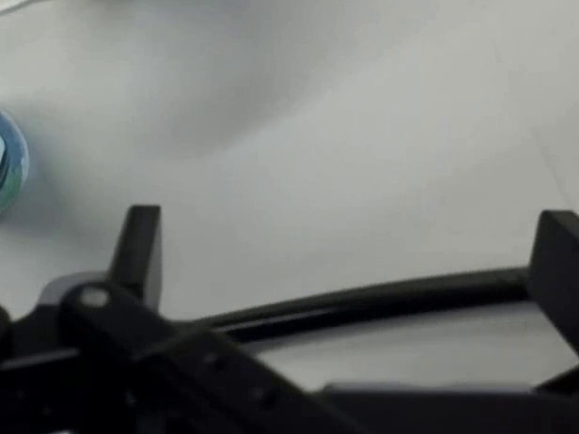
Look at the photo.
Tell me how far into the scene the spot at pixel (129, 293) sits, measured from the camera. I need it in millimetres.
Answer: 123 mm
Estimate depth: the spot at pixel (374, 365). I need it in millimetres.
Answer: 332 mm
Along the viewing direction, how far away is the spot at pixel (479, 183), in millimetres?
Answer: 307 mm
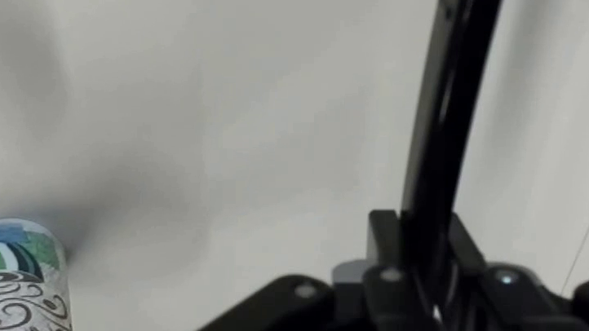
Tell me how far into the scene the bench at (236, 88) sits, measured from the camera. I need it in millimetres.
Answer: 341 mm
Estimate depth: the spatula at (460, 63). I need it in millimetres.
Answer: 124 mm
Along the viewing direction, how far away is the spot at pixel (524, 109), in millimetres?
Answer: 395 mm
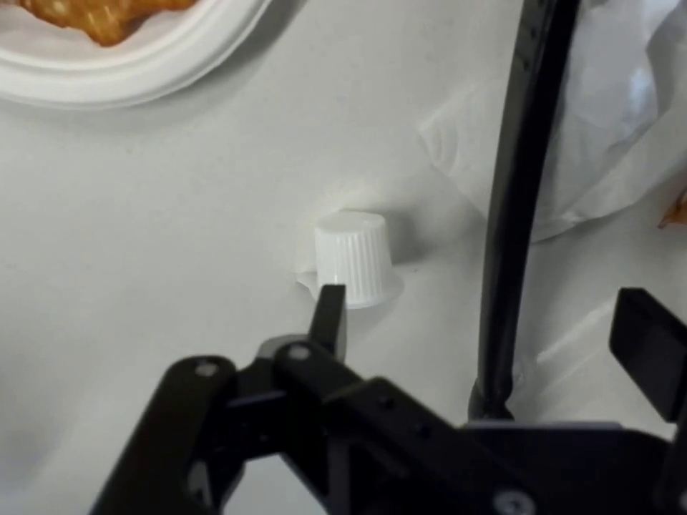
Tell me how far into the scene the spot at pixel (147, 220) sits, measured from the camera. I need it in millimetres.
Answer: 211 mm
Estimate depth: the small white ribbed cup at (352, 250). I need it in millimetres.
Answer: 189 mm
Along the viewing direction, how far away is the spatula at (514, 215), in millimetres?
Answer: 159 mm
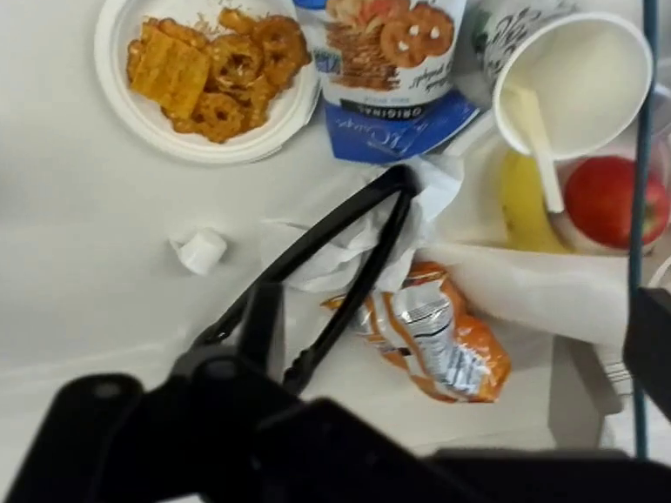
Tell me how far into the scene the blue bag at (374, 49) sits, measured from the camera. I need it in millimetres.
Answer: 390 mm
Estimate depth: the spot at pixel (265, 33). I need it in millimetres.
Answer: 429 mm
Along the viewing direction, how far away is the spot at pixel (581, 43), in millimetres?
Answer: 376 mm
